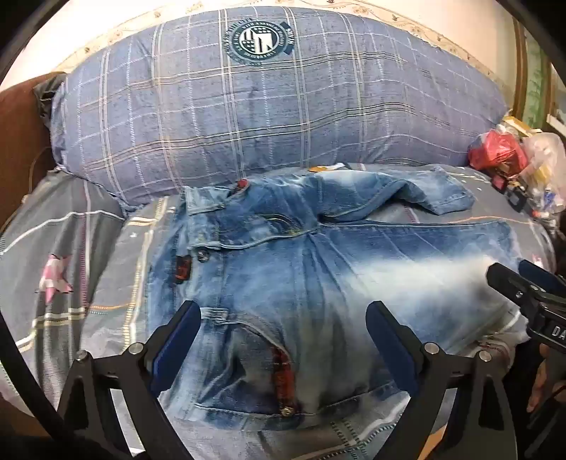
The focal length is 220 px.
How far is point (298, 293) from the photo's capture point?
0.689 feet

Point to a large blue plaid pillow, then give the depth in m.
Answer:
(276, 117), 0.400 m

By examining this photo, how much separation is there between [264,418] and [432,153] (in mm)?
737

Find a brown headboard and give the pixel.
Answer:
(17,141)

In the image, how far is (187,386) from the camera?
15.0 cm

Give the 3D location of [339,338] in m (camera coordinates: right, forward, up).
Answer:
(0.051, 0.177, -0.086)

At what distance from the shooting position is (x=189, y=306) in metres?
0.098

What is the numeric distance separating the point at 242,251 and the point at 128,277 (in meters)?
0.188

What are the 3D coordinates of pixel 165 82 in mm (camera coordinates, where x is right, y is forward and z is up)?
(-244, 313, 333)

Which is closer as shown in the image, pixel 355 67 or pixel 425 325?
pixel 425 325

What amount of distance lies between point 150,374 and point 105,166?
50.2cm

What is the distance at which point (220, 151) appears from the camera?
1.335 ft

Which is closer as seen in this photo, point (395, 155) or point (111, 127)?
point (111, 127)

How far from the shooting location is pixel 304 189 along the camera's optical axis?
0.273 m

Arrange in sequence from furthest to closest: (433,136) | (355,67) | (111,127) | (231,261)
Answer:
(433,136) → (355,67) → (111,127) → (231,261)

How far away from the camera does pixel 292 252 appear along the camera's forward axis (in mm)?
256

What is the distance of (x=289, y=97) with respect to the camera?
0.388 meters

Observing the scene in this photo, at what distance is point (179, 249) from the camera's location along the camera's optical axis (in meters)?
0.266

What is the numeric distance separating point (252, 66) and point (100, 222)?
44.1 centimetres
